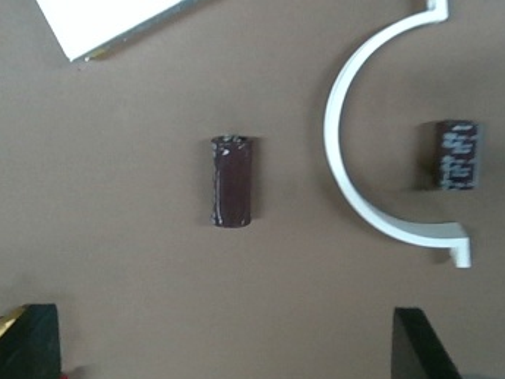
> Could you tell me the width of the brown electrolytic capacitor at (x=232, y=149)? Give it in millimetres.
Looks like 26 mm.
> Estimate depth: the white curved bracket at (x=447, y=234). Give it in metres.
Estimated at 0.405 m.
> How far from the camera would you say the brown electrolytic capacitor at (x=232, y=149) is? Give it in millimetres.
About 396 mm.
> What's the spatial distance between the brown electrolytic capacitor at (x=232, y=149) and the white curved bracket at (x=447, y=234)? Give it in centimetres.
About 16.6 cm apart.
